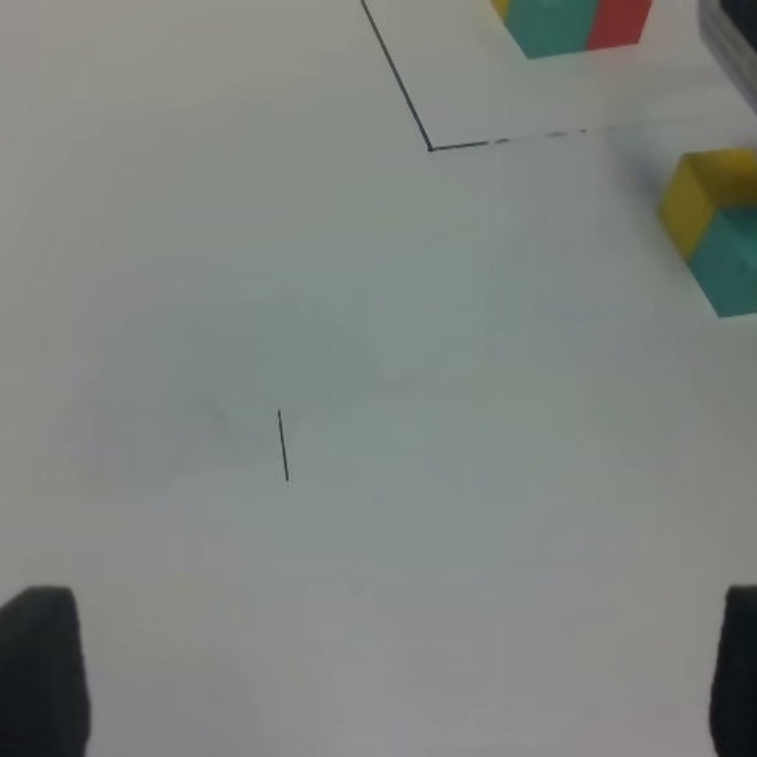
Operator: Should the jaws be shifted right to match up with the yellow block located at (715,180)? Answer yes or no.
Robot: yes
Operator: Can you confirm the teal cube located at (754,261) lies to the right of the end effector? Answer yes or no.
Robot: yes
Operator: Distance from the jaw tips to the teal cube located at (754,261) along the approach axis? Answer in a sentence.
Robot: In the pointing direction, the distance still to close between the jaws and the teal cube located at (754,261) is 0.342m.
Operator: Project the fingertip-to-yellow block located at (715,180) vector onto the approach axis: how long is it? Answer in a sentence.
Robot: The along-axis distance from the fingertips to the yellow block located at (715,180) works out to 0.381m.
